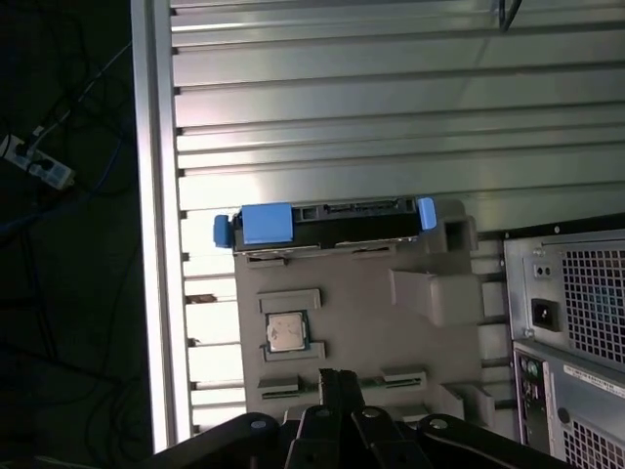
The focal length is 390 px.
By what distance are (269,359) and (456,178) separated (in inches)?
9.53

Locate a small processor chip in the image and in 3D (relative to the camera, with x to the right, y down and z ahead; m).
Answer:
[285,333], at (-0.024, 0.083, 0.342)

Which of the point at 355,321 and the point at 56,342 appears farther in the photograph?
the point at 56,342

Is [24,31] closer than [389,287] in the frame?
No

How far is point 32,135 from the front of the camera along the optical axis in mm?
1163

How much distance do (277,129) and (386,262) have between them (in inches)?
6.36

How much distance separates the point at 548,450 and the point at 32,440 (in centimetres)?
138.3

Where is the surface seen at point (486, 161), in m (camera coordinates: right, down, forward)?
(0.167, -0.075, 0.370)

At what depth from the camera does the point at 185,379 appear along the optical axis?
13.98 inches

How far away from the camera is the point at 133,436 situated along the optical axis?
3.753 ft

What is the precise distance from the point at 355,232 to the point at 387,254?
135 millimetres

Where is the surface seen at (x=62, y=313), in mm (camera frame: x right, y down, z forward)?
(-747, 218, 1139)

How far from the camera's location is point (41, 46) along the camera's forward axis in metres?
1.182

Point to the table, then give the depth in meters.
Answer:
(391, 98), 0.370 meters

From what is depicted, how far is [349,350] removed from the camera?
0.351 m

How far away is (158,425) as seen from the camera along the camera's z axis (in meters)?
0.351

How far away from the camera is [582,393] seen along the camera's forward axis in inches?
10.44

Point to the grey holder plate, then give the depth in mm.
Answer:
(361, 294), 354 mm

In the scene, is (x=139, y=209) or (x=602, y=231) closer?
(x=602, y=231)

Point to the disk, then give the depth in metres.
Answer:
(327,223), 0.208 metres

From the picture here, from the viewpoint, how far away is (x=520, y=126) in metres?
0.372
